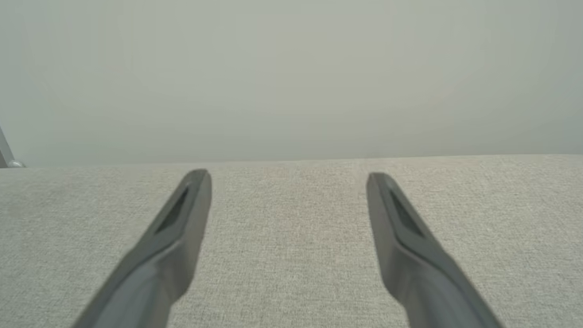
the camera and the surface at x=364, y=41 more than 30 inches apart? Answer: No
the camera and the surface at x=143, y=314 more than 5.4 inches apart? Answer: No
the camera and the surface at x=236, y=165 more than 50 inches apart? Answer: No
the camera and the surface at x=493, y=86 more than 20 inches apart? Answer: Yes
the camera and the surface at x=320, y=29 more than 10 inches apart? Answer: Yes
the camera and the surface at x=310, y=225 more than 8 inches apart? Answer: Yes
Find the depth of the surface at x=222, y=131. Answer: Approximately 28.6 inches.
